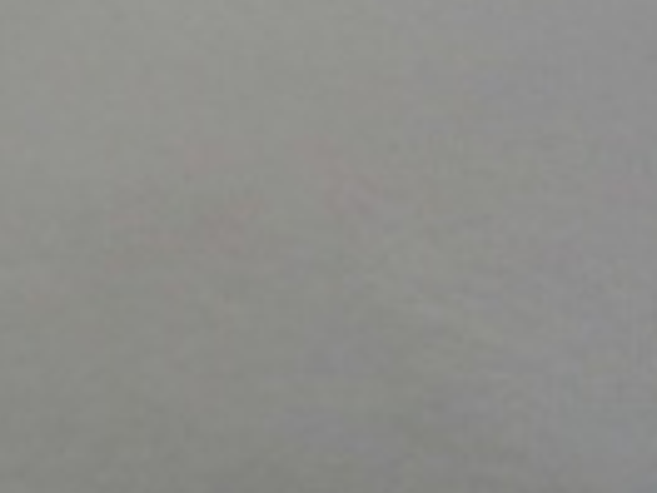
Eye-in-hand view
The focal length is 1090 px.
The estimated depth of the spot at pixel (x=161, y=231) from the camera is 209 mm.
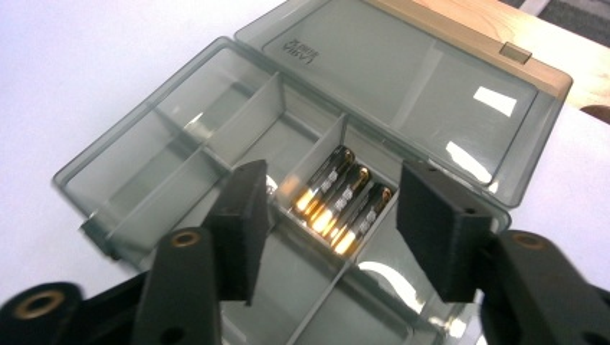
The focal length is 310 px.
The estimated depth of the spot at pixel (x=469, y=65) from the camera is 231 mm.
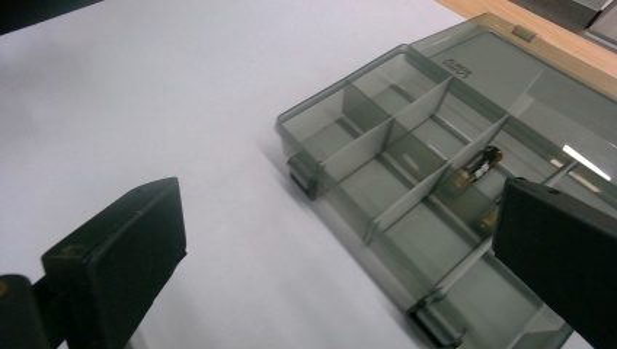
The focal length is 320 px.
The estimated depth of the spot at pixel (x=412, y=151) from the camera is 219 mm.
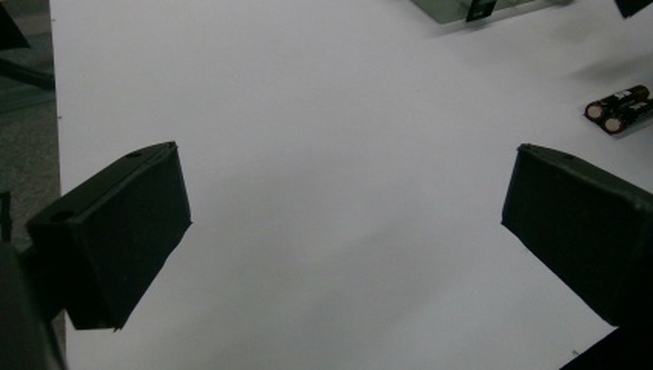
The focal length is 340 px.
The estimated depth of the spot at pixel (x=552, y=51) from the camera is 292 mm.
